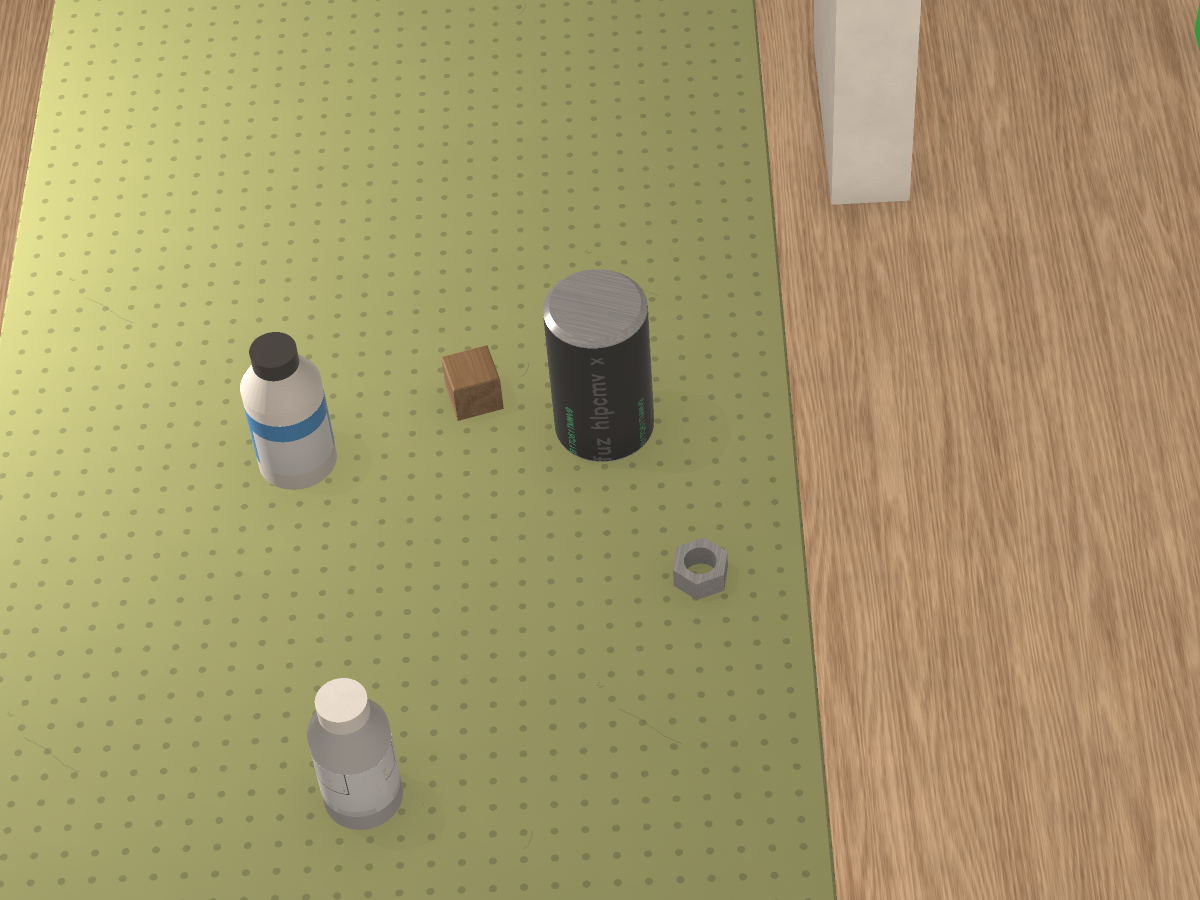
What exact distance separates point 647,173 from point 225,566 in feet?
1.435

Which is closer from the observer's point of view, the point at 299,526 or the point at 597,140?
the point at 299,526

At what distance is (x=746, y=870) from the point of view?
1.502 metres

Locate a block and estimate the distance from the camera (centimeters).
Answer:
(472, 382), 170.5 centimeters

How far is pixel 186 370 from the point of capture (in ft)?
5.798

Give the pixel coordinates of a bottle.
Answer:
(287,414)

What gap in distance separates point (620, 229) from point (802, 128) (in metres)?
1.092

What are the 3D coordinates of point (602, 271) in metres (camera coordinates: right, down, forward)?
(0.002, -0.113, 1.638)

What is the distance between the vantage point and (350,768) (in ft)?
4.854

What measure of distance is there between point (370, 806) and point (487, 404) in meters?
0.322

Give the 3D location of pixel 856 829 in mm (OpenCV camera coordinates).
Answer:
(230, 340, 2318)

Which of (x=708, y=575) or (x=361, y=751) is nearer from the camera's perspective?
(x=361, y=751)

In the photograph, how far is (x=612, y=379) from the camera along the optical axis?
1.630 m

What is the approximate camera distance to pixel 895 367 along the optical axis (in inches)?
104.54

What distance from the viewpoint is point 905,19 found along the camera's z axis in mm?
2596

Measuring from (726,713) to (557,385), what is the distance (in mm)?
241

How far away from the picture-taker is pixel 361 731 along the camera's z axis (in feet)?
4.829

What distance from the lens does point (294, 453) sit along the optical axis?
5.471 feet

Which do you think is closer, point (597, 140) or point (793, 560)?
point (793, 560)
